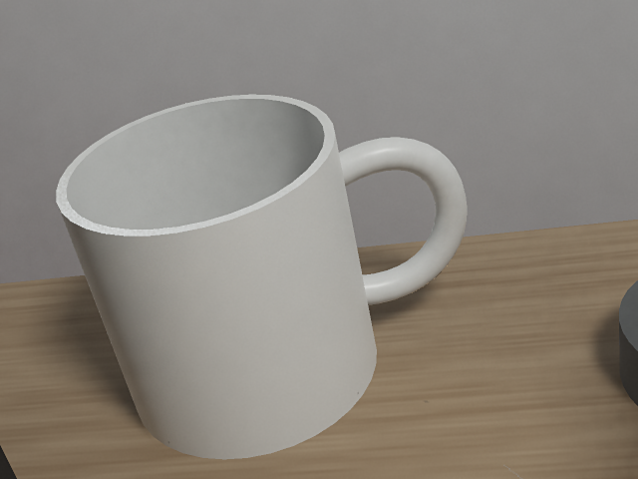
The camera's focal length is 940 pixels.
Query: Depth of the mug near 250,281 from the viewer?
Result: Approximately 248 millimetres
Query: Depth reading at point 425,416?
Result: Approximately 280 millimetres
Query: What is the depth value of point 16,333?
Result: Approximately 356 millimetres
